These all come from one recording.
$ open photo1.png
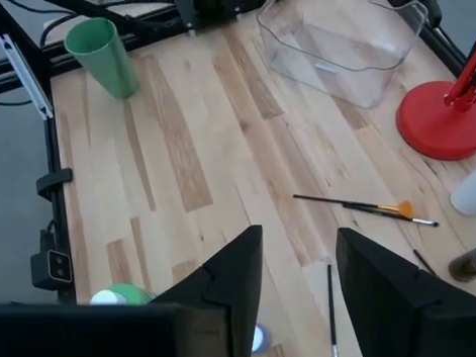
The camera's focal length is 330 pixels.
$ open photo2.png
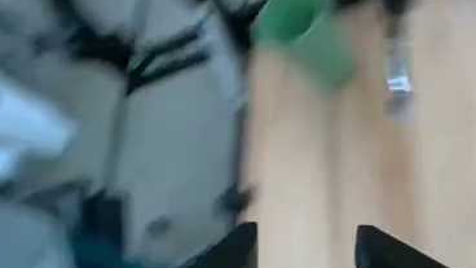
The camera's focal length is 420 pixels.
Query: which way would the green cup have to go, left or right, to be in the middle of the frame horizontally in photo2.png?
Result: Left
